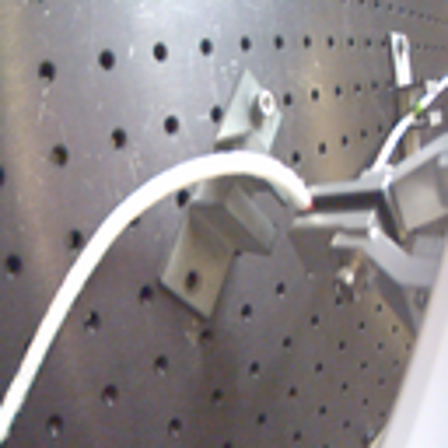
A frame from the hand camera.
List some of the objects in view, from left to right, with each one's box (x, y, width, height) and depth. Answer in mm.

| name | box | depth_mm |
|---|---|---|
| metal bracket | [161, 70, 119, 248] | 147 |
| metal bolt | [256, 91, 20, 28] | 177 |
| white cable | [371, 77, 77, 95] | 252 |
| metal bracket | [388, 32, 32, 126] | 270 |

